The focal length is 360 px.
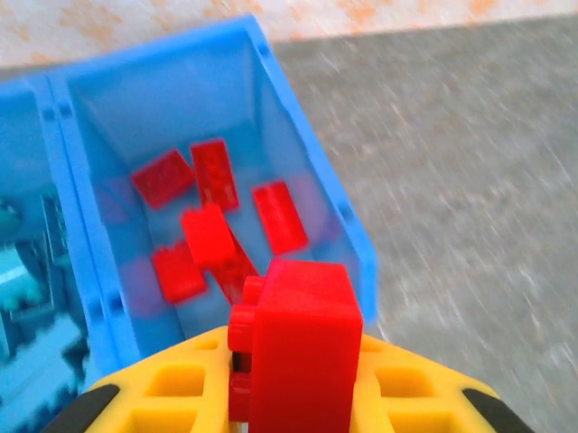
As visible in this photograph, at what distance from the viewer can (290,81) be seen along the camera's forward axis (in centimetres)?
38.7

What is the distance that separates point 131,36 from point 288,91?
0.240 metres

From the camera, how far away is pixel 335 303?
6.6cm

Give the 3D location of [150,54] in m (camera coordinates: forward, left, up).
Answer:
(0.252, 0.096, 0.117)

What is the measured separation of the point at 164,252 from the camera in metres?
0.283

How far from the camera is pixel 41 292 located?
270 millimetres

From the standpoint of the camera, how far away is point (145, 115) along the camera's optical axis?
0.298 m

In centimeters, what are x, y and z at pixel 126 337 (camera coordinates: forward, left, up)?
(18.7, 8.4, -6.4)

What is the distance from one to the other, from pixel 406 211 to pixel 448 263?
0.199 ft

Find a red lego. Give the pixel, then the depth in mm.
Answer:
(302,338), 62 mm

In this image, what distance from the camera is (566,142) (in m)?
0.375

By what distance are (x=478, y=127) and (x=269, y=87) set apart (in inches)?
9.72

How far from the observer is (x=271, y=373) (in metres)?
0.064

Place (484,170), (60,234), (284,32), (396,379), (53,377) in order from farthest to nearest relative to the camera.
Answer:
1. (284,32)
2. (484,170)
3. (60,234)
4. (53,377)
5. (396,379)

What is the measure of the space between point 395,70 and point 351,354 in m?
0.403

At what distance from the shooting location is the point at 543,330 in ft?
1.011

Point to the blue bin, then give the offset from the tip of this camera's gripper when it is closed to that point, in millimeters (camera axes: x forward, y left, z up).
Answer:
(312,153), offset (137, -17, 76)

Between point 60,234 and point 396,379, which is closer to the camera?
point 396,379
